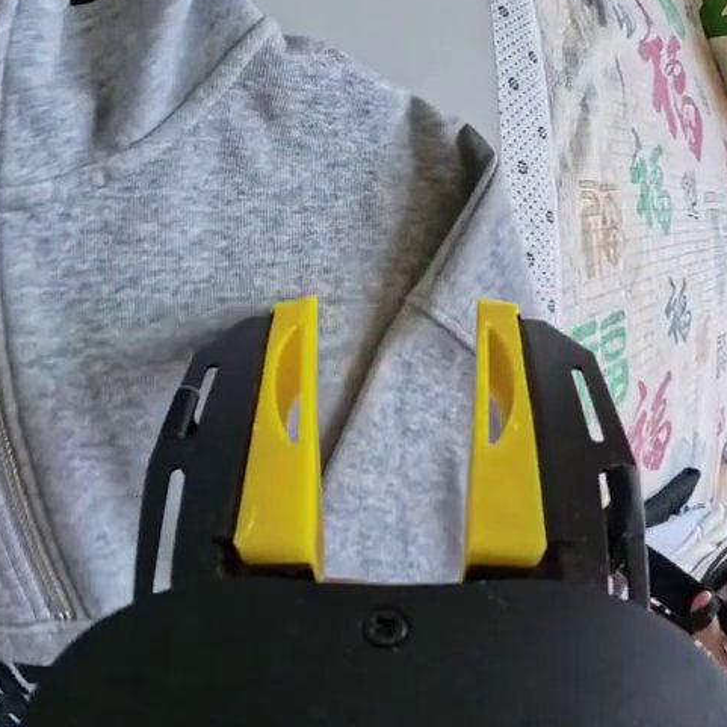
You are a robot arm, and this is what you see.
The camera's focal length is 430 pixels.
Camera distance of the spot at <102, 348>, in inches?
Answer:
Approximately 6.2 inches.
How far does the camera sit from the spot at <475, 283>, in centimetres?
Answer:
Close to 22.3 centimetres.
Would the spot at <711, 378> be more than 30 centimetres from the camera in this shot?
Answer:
yes
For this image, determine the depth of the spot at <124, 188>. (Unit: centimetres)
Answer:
Its depth is about 14.7 centimetres.
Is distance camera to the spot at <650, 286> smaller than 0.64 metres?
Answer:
yes
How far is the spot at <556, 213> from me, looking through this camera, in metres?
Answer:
Somewhere near 0.288 metres.
